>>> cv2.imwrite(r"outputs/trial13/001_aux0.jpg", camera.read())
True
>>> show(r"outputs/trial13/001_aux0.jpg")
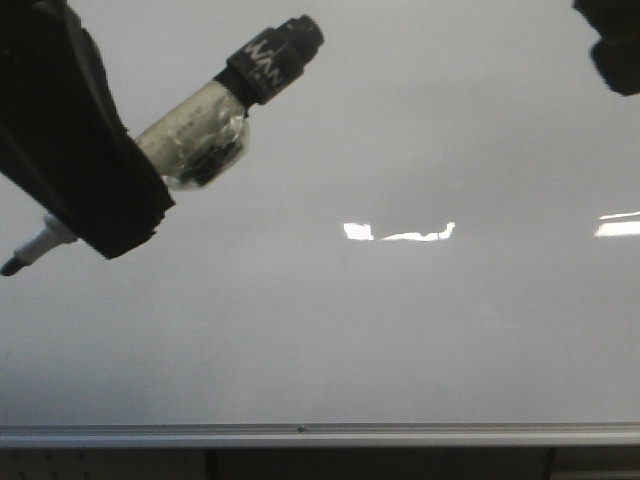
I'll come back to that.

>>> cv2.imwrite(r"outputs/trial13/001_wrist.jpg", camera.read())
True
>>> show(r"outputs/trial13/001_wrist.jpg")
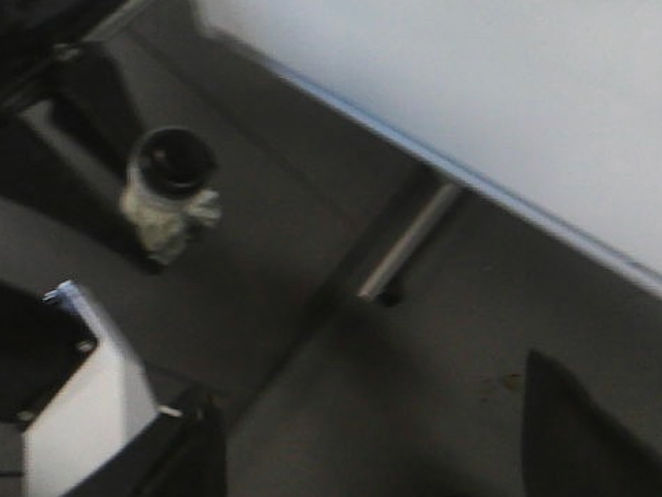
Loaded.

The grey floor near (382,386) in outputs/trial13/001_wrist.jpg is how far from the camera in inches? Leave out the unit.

47.3

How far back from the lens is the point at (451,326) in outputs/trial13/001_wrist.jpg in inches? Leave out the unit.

46.8

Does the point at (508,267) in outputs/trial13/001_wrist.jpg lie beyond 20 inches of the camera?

yes

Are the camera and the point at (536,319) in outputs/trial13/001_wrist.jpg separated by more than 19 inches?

yes

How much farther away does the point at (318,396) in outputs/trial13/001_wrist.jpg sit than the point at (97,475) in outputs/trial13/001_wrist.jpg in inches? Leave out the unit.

45.9

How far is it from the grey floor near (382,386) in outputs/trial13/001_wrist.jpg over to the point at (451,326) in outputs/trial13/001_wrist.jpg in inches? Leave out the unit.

6.3

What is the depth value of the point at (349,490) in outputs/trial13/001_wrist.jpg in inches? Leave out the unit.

45.2

